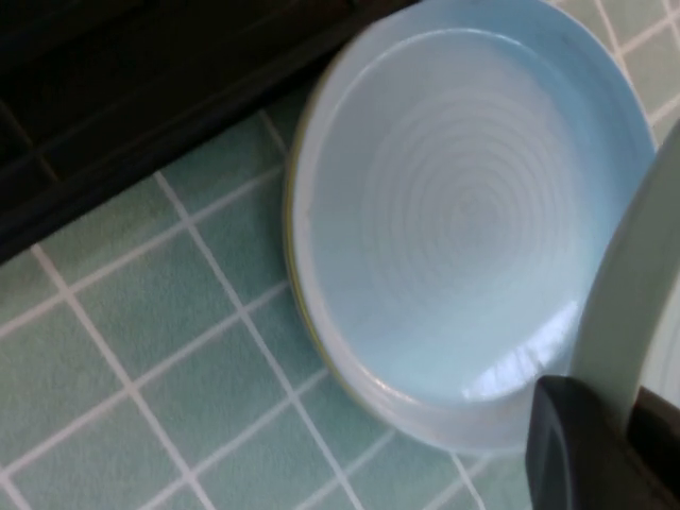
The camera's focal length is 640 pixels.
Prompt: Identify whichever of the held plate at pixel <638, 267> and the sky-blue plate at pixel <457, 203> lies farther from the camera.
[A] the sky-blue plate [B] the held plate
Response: A

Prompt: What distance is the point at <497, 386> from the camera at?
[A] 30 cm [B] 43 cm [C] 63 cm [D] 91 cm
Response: A

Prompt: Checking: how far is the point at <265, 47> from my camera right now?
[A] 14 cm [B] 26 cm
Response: B

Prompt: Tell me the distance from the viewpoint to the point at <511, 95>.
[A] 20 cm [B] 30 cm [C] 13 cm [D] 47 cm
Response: B

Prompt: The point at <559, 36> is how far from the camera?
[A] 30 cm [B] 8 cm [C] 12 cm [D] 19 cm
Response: A

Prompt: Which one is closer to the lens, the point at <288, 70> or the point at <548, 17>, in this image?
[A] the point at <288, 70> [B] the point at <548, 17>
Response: A

